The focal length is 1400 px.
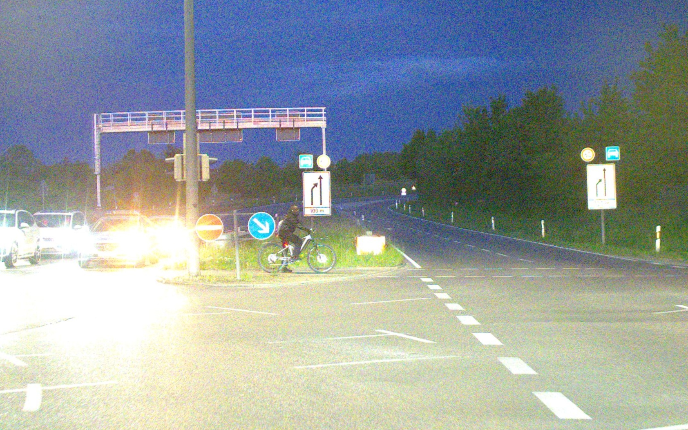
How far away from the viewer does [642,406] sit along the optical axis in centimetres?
1129

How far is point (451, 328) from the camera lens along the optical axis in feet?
61.1

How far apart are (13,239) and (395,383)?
28577 millimetres

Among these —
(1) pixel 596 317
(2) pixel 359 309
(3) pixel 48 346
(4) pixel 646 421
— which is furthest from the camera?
(2) pixel 359 309

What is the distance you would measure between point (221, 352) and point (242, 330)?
2926 millimetres

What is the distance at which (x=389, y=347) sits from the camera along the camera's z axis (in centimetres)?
1620

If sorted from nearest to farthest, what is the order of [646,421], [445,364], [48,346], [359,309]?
[646,421], [445,364], [48,346], [359,309]

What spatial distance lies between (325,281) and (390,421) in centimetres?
1995

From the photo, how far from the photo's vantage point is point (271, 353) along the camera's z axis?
15494mm

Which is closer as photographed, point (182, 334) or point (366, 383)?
point (366, 383)

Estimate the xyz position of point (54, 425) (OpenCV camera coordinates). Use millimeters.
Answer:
(-2101, 1519, 10160)

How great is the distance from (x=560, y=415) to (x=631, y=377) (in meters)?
2.91

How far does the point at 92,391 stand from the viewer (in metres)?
12.2

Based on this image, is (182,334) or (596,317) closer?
(182,334)

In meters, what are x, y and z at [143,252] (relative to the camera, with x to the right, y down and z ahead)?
(-5.68, 1.05, 39.65)

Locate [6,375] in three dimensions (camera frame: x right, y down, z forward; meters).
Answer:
(-3.17, 1.50, 13.18)

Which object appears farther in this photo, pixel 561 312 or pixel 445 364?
pixel 561 312

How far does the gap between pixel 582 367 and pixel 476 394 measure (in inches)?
100

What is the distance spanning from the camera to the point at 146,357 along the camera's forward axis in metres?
14.9

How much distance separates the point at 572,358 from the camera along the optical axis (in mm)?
15016

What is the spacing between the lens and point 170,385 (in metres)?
12.5

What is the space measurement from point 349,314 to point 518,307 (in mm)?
2997

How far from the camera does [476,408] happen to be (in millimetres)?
11142
